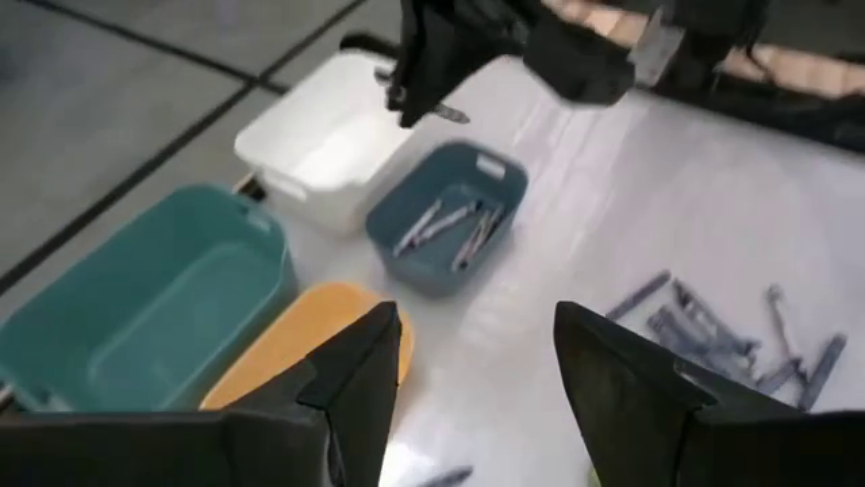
[INFO] the grey-blue bin located at (464,173) depth along approach from the jaw tips: 37 cm.
[INFO] L/R of the yellow bin located at (334,303) w.r.t. gripper: Left.
[INFO] the yellow bin located at (334,303) depth along approach from the jaw tips: 24 cm.
